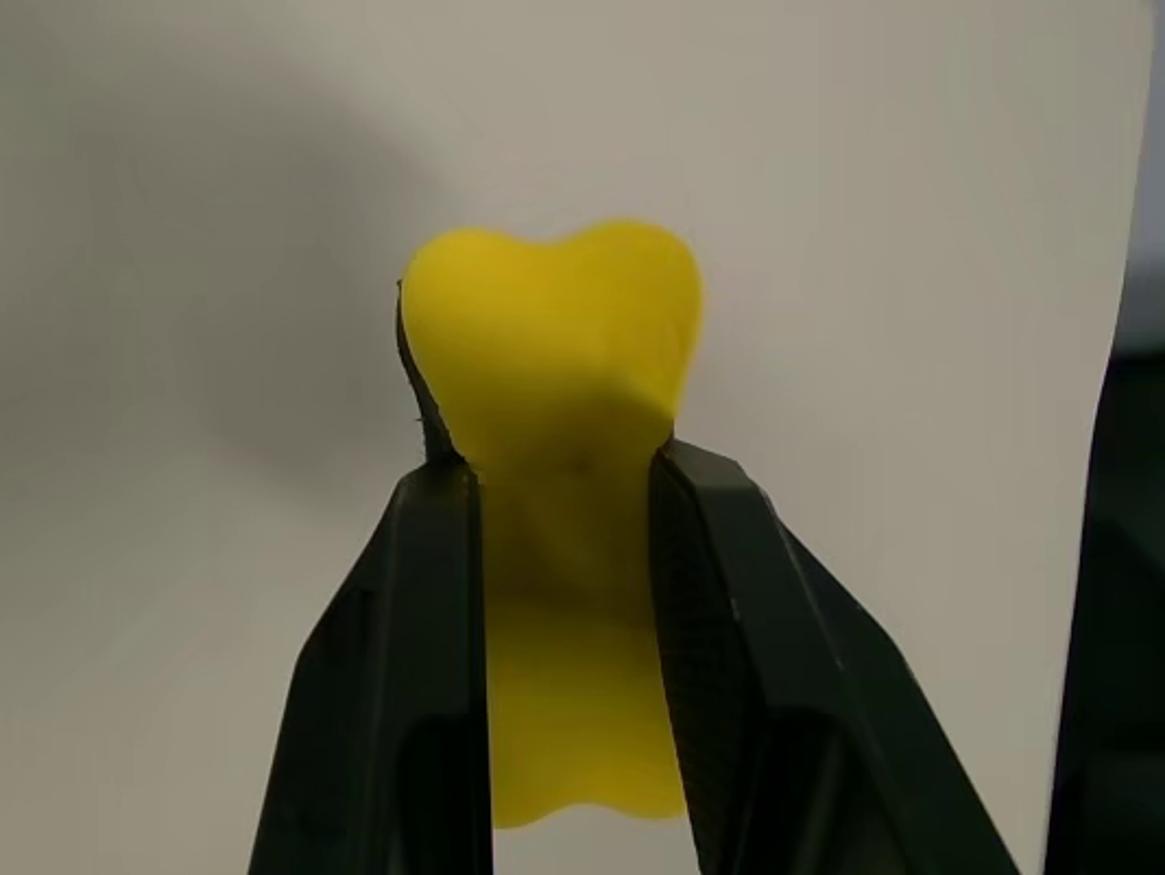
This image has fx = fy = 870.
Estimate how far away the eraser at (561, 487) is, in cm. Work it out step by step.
Real size ≈ 6.1 cm
Edges: (547, 242), (579, 804)
Size in the image = √((579 − 547)² + (804 − 242)²) = 563 px
Depth = focal length × real size / size in the image = 870 × 6.1 / 563 = 9.4 cm
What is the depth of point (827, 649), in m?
0.064
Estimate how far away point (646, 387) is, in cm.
9.1
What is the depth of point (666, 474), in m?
0.088
